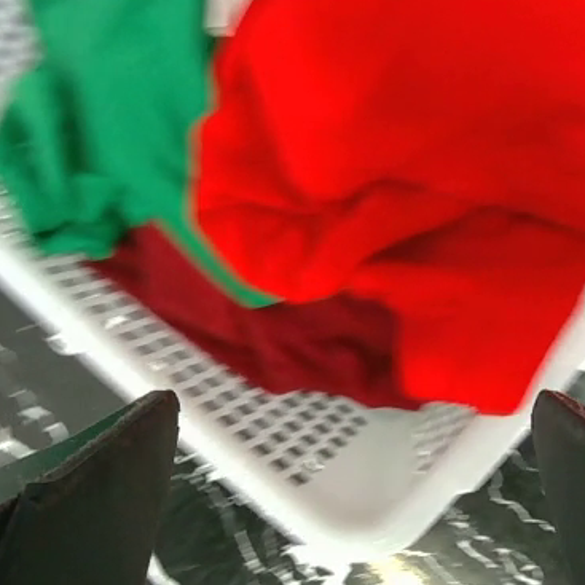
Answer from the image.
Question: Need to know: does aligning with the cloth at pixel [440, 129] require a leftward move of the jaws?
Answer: No

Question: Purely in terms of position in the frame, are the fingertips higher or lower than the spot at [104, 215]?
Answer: Lower

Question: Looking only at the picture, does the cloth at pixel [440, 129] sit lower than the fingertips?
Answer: No

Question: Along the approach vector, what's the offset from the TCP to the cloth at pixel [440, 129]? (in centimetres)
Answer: 8.5 cm

